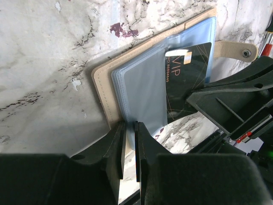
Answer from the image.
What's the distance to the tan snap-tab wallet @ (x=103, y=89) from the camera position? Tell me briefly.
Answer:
12.2 centimeters or so.
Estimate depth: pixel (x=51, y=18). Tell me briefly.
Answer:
Somewhere near 8.8 centimeters.
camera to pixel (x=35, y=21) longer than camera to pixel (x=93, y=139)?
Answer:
no
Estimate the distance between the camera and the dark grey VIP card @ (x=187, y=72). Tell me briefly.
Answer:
That's 16.7 centimeters.
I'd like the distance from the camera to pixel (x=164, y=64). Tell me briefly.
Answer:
14.9 centimeters or so.
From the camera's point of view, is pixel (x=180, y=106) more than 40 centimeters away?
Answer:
no
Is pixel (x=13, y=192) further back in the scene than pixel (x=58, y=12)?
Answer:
no
